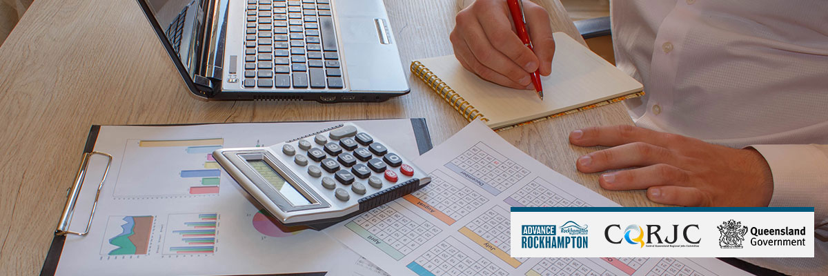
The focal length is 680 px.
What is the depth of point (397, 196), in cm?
56.0
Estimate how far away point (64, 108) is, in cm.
63.8
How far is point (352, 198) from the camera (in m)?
0.536
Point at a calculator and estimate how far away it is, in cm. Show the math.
Pixel: (322, 176)
Edges: (228, 172), (430, 177)
Span in the image = sqrt((430 - 228)**2 + (177 - 172)**2) = 202 px
Physical span ~ 16.4 cm
Depth = focal length * physical span / span in the image = 680 * 16.4 / 202 = 55.2 cm
